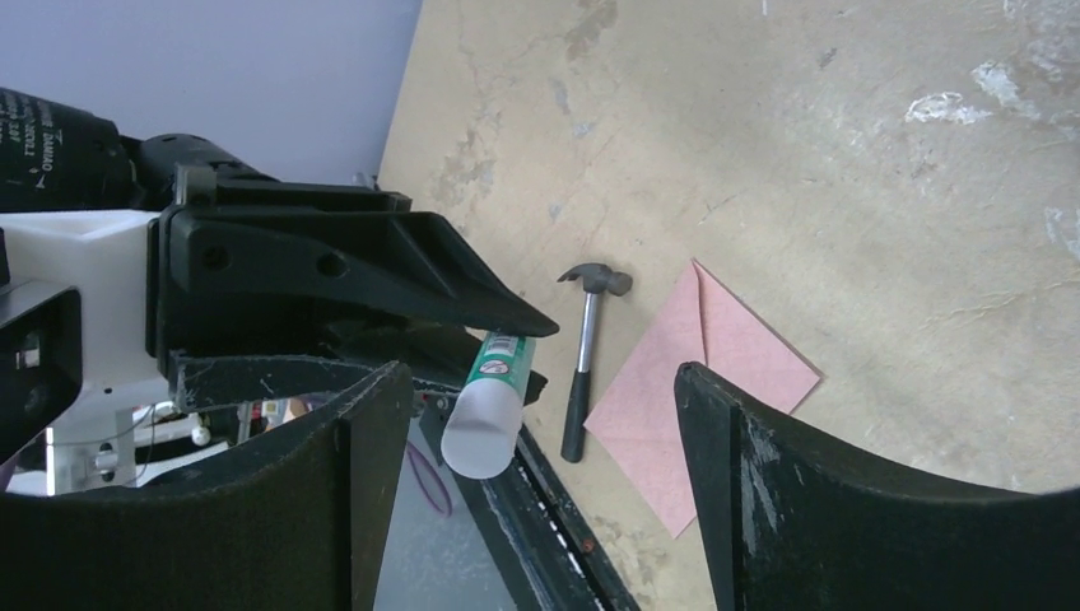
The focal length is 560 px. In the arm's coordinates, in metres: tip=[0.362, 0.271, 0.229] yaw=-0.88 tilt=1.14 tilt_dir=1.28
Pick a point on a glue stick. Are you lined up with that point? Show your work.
Glue stick: at (482, 429)
Where the gripper would land, going straight down: (863, 374)
Gap right in the picture ≈ -0.019 m
Gap up in the picture ≈ -0.007 m
Picture right, in the arm's axes = (cos(yaw), sin(yaw)) = (cos(-0.88), sin(-0.88)) = (0.637, -0.771)
Picture up, in the arm's axes = (-sin(yaw), cos(yaw)) = (0.771, 0.637)
Move = gap right × picture right + gap up × picture up = -0.019 × (0.637, -0.771) + (-0.007) × (0.771, 0.637) = (-0.017, 0.010) m
New position = tip + move = (0.362, 0.271) + (-0.017, 0.010) = (0.345, 0.281) m
Distance to move = √((-0.017)² + 0.010²) = 0.01972 m
Lined up (within 0.02 m)? 0.01972 < 0.02, so yes
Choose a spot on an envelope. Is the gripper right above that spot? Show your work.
Envelope: at (707, 330)
Where the gripper would land, going straight down: (863, 374)
Gap right in the picture ≈ -0.092 m
Gap up in the picture ≈ 0.024 m
Picture right, in the arm's axes = (cos(yaw), sin(yaw)) = (cos(-0.88), sin(-0.88)) = (0.637, -0.771)
Picture up, in the arm's axes = (-sin(yaw), cos(yaw)) = (0.771, 0.637)
Move = gap right × picture right + gap up × picture up = -0.092 × (0.637, -0.771) + 0.024 × (0.771, 0.637) = (-0.040, 0.086) m
New position = tip + move = (0.362, 0.271) + (-0.040, 0.086) = (0.322, 0.357) m
Distance to move = √((-0.040)² + 0.086²) = 0.095 m
Lined up (within 0.02 m)? 0.095 ≥ 0.02, so no
